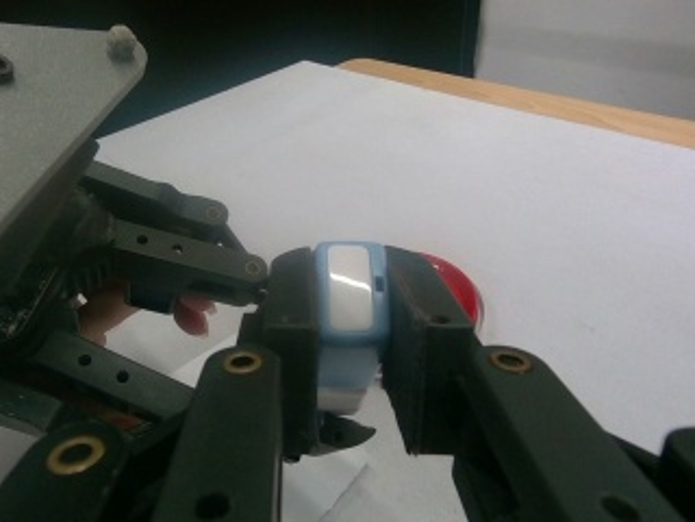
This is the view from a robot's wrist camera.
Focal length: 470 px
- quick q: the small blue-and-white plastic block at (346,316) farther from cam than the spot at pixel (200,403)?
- Yes.
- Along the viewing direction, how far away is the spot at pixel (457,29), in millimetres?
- 1437 millimetres.
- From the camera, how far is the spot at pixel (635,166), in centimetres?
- 34.9 centimetres.
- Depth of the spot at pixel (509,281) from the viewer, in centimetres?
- 26.6 centimetres.
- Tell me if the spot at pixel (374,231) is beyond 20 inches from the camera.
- No.
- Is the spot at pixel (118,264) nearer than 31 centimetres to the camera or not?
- Yes.
